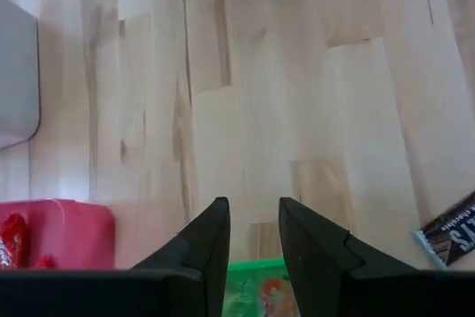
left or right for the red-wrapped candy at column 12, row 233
left

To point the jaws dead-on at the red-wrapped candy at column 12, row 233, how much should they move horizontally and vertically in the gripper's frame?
left by 252 mm, down by 132 mm

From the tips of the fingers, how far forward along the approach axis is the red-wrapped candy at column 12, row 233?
175 mm

